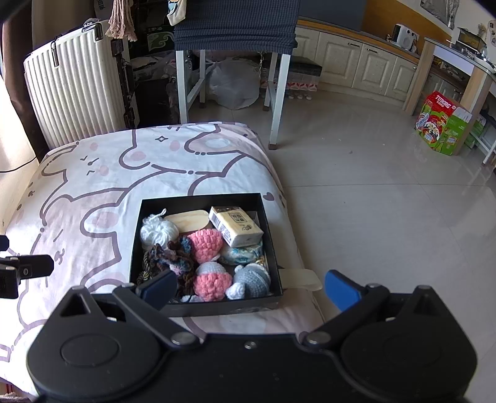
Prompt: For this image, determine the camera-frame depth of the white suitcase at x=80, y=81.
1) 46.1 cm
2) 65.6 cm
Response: 1

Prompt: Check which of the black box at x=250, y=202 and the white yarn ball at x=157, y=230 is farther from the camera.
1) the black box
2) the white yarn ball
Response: 1

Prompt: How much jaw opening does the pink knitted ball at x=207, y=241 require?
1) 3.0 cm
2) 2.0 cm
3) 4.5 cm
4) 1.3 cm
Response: 3

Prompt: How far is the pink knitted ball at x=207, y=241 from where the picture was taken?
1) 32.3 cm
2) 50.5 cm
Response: 1

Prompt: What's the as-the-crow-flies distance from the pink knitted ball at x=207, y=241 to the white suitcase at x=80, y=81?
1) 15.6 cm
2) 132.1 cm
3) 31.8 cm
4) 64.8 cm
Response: 4

